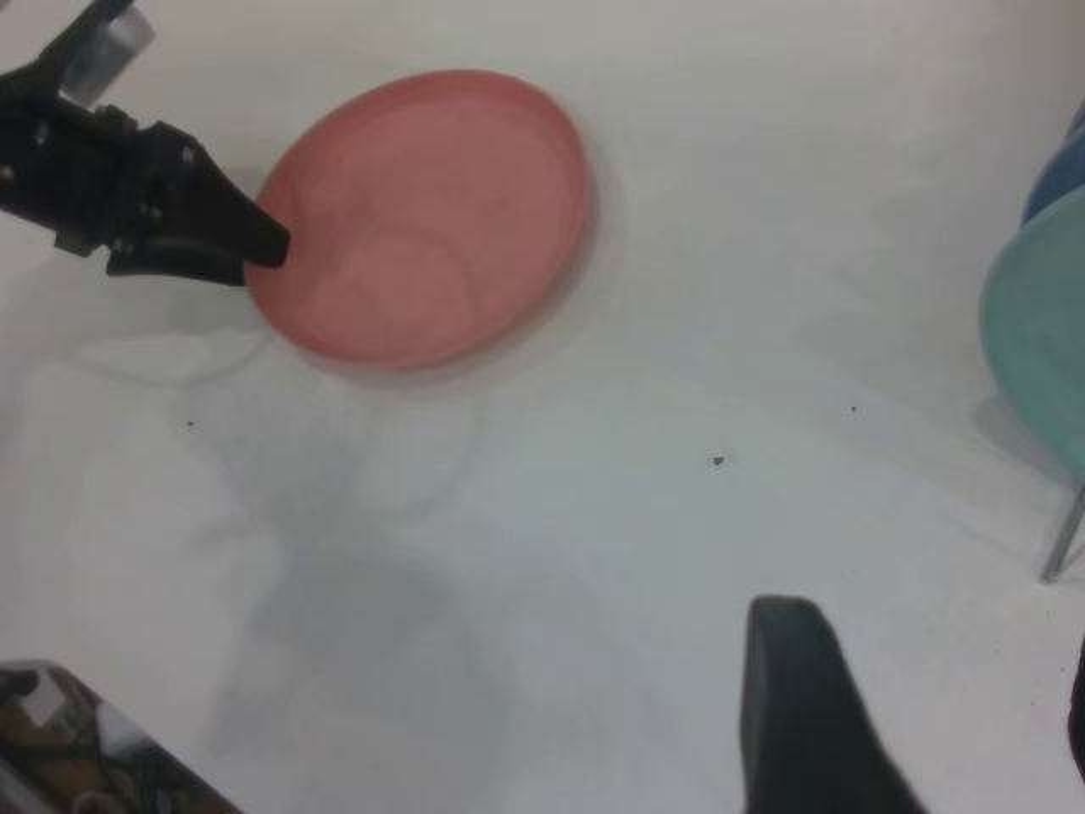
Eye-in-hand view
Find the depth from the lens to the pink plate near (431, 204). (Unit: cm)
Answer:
Maybe 61 centimeters.
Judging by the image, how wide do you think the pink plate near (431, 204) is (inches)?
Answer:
8 inches, roughly.
